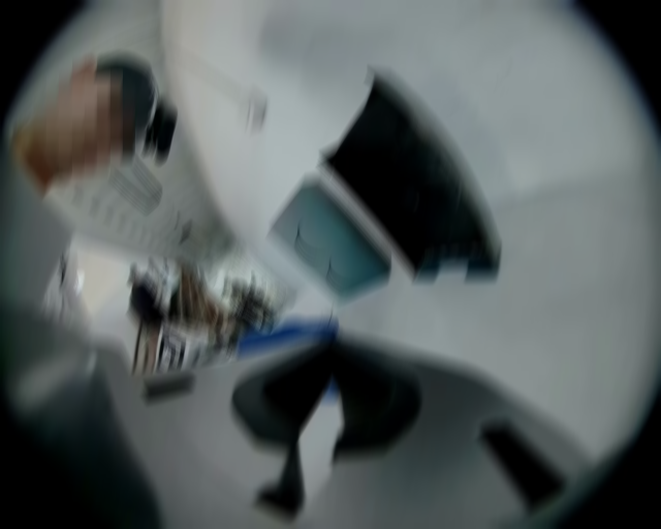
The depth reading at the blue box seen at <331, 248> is 303 mm.
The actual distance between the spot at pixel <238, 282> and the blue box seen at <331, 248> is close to 4346 mm.
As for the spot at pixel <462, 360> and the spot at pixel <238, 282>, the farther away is the spot at pixel <238, 282>.
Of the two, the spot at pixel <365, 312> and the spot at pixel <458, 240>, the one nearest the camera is the spot at pixel <458, 240>.
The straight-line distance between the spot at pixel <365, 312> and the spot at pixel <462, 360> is 179 mm.
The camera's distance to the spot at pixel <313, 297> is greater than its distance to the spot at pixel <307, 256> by 207 mm.
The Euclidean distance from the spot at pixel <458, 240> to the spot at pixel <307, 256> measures 275 mm.
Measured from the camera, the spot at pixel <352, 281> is 332 mm away.
